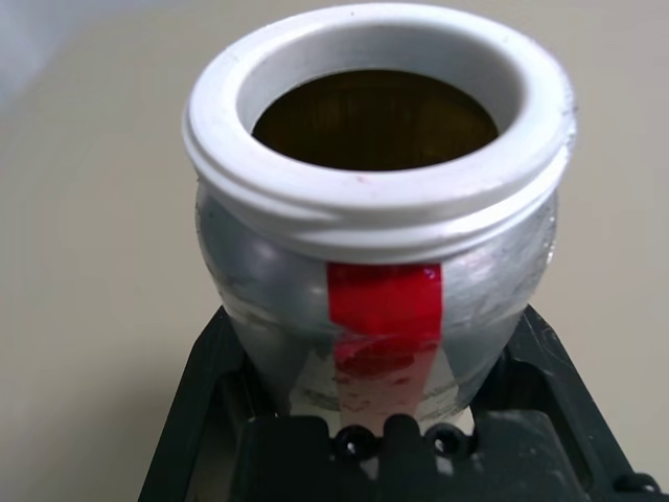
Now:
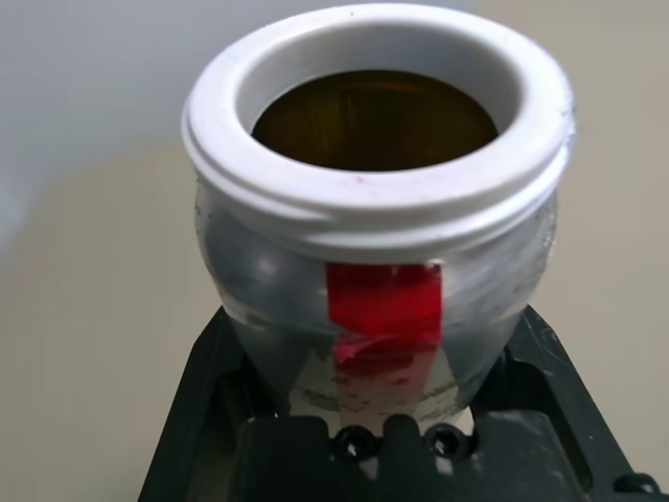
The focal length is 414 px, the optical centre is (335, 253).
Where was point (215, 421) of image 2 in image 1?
on the gripper
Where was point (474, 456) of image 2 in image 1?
on the gripper
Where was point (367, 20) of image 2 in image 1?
moved
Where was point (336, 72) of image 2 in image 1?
moved
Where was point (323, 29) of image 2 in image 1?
moved
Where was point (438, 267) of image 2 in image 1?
moved
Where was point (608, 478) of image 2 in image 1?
on the gripper
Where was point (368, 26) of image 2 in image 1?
moved
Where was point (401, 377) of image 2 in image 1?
on the gripper
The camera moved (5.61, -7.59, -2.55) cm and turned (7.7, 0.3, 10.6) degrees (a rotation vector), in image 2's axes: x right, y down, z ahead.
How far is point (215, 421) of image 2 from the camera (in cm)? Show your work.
Match in image 1: it moves with the camera, so can't triangulate
Depth ≈ 7.7 cm
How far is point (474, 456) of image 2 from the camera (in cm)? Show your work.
Match in image 1: it moves with the camera, so can't triangulate
Depth ≈ 5.9 cm
